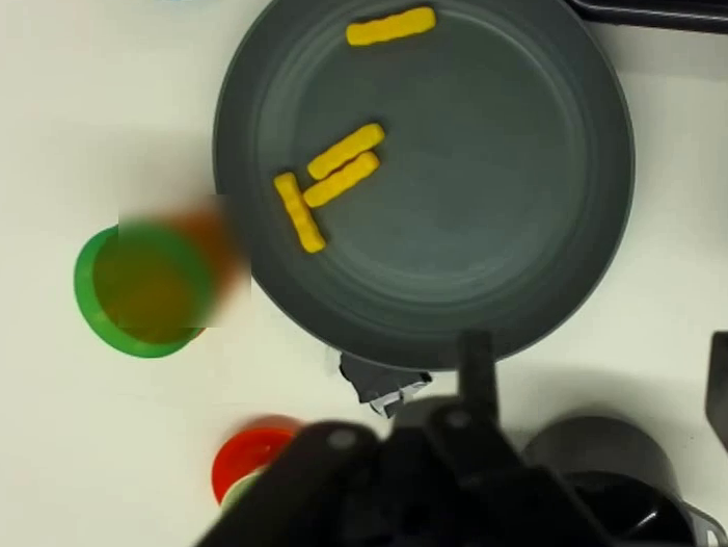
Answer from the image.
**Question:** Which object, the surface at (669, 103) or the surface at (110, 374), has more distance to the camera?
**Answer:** The surface at (110, 374).

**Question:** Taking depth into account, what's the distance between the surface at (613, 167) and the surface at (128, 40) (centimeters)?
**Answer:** 31.7 cm.

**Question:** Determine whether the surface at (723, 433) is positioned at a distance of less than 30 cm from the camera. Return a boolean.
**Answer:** True

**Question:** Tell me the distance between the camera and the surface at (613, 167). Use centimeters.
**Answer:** 42.7 cm.

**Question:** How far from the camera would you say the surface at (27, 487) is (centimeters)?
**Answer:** 64.6 cm.

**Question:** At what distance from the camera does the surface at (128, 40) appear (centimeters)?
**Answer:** 51.1 cm.

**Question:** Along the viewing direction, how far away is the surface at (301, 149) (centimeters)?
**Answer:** 49.2 cm.

